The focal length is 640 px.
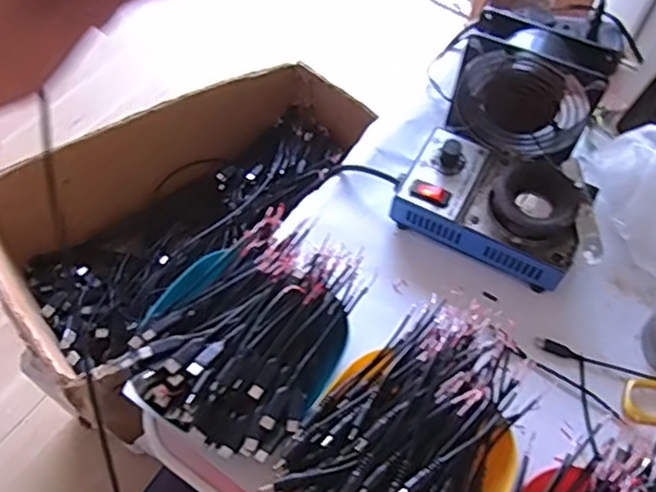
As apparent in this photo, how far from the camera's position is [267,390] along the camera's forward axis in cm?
43.1

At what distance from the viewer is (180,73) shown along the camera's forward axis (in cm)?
143.8

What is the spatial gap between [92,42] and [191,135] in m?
0.59

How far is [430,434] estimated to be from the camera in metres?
0.41

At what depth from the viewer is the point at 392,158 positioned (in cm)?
58.4

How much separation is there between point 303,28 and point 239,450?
4.129 feet

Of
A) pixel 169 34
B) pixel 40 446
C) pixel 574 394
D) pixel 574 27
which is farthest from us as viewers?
pixel 169 34

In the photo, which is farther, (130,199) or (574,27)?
(130,199)

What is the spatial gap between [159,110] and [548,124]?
1.528 feet

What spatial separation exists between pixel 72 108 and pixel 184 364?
1066 mm

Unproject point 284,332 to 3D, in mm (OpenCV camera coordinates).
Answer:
(-30, 60, 447)

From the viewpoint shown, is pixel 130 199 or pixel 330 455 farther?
pixel 130 199

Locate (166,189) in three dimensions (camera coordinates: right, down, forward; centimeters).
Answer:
(-21.3, -7.4, 85.8)

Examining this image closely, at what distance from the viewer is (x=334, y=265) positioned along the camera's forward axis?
0.48m

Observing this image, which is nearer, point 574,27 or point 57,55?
point 57,55

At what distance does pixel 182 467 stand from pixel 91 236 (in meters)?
0.45

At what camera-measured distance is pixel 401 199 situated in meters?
0.52

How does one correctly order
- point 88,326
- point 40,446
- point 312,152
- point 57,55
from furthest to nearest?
point 40,446 → point 312,152 → point 88,326 → point 57,55

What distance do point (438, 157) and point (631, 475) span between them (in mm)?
281

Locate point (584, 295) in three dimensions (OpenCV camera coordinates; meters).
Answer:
(0.213, 0.041, 0.520)

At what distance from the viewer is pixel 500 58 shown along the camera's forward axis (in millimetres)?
530

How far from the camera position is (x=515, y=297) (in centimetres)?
51.7

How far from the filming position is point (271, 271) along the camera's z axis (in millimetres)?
476
